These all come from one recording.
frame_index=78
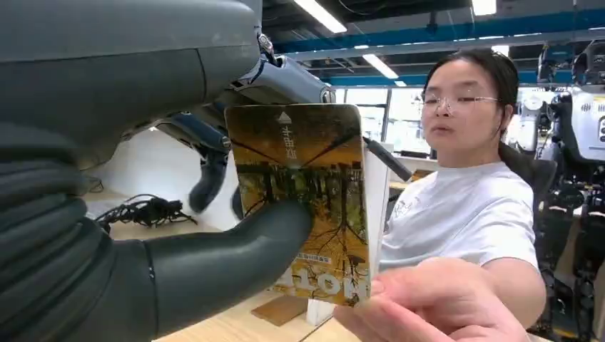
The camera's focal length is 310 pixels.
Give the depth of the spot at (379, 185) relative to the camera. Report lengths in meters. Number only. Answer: 0.51
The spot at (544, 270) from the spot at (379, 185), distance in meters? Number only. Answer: 1.79
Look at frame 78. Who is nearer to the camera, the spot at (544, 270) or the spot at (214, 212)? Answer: spot at (214, 212)
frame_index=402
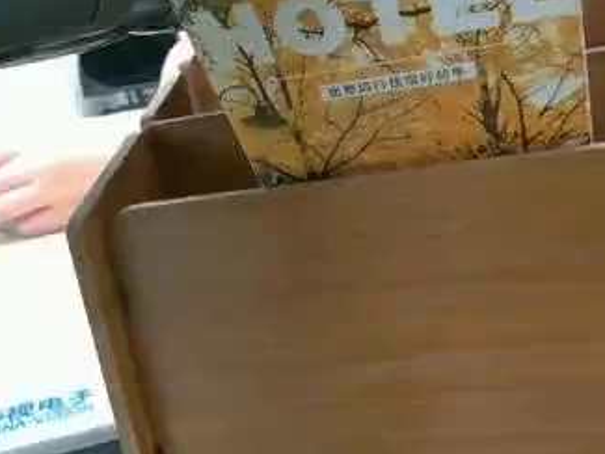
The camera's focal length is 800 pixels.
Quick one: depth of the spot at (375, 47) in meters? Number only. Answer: 0.12
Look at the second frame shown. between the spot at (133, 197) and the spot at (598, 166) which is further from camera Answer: spot at (133, 197)
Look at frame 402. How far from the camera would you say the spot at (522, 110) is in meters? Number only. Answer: 0.12
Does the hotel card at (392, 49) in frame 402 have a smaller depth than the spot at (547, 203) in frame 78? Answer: yes
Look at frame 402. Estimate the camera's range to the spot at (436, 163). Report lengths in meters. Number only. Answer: 0.13
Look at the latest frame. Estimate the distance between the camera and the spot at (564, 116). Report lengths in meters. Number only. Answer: 0.12
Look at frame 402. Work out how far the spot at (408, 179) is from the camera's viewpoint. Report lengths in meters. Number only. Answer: 0.12
